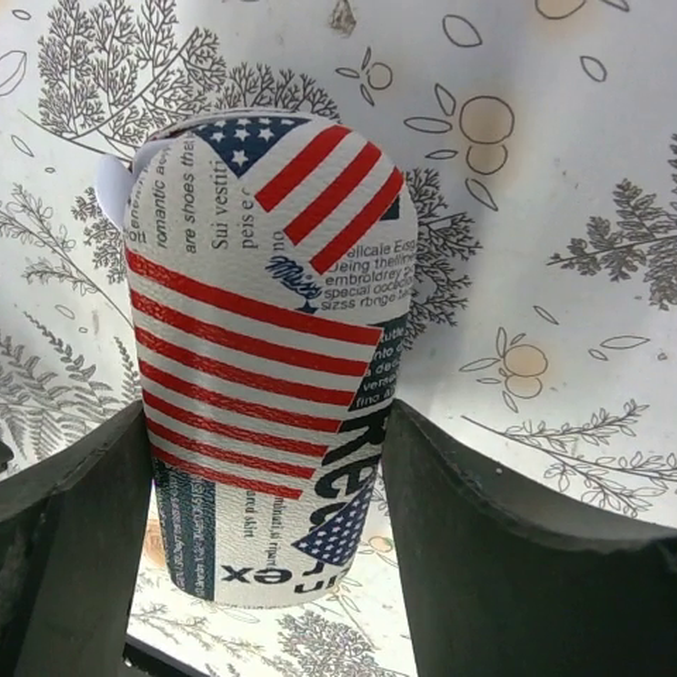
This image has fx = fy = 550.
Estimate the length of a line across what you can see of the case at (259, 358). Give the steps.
Physical size ≈ 5.7 cm
Endpoints: (141, 376), (404, 337)
Size in pixels = √((404 − 141)² + (376 − 337)²) = 266 px
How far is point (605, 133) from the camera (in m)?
0.107
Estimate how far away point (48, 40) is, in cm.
14.7
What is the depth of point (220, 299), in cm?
10.3
